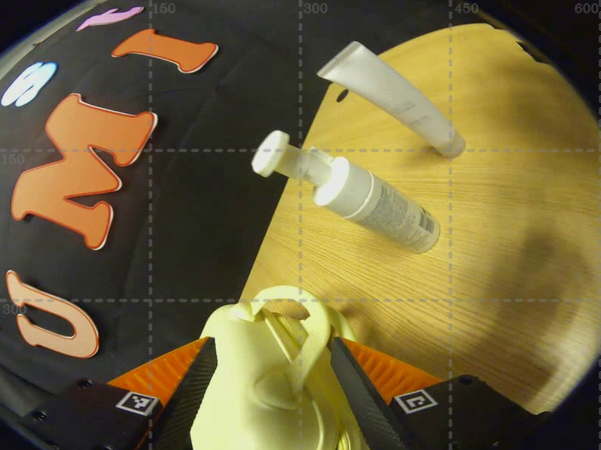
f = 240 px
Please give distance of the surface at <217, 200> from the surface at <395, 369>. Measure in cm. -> ~55.6 centimetres
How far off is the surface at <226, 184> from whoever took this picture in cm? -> ~57.1 centimetres
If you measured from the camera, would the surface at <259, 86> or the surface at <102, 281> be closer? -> the surface at <102, 281>
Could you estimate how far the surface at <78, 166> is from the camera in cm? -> ~36.4 centimetres
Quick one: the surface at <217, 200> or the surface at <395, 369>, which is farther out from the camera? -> the surface at <217, 200>
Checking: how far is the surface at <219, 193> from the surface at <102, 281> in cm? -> ~39.0 centimetres
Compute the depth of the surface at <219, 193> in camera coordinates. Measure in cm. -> ~56.5 centimetres
